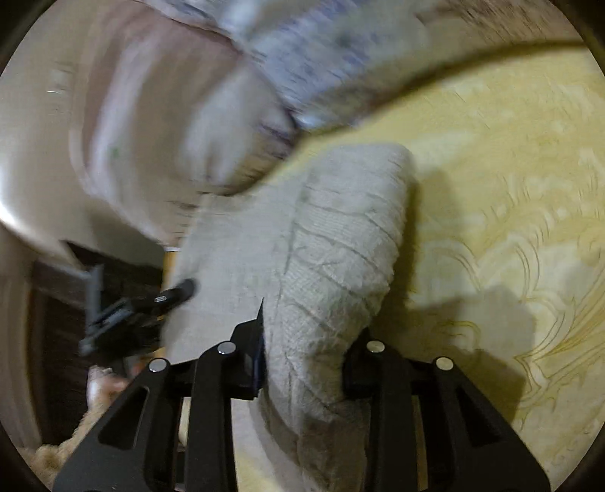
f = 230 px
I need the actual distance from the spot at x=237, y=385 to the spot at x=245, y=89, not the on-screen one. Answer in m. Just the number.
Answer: 0.243
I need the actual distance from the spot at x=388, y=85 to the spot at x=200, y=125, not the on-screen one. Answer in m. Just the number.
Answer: 0.199
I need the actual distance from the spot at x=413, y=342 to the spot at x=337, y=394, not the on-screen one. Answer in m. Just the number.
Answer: 0.052
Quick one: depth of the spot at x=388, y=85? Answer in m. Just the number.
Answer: 0.142
